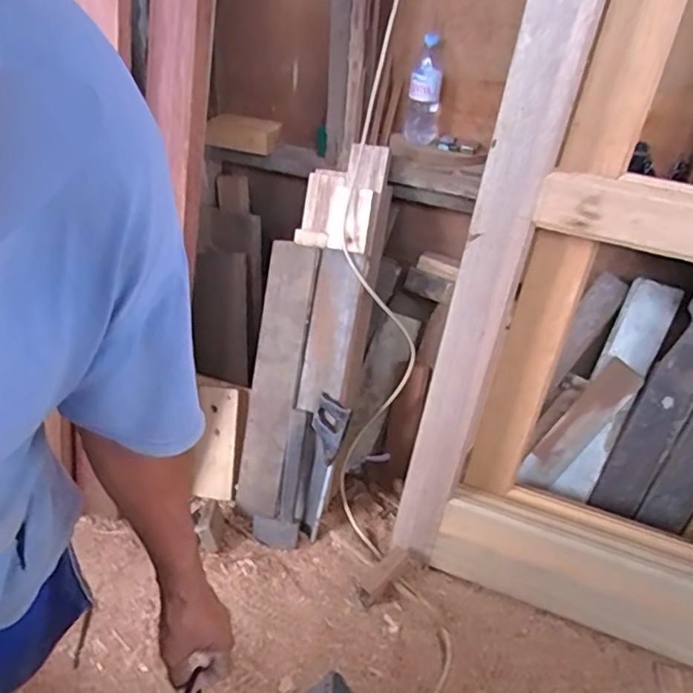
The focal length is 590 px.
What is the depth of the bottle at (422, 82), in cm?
135.7
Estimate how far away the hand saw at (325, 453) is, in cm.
137.2
